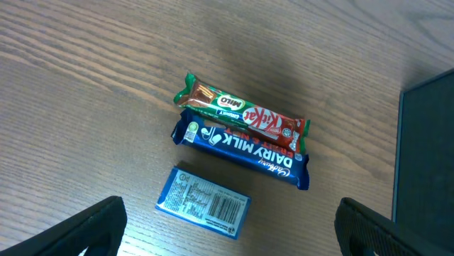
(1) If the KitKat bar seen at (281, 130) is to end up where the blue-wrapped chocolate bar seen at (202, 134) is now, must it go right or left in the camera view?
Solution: left
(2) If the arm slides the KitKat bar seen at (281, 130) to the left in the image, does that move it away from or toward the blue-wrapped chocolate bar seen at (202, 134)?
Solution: toward
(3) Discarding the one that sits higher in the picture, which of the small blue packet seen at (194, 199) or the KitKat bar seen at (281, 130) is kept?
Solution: the small blue packet
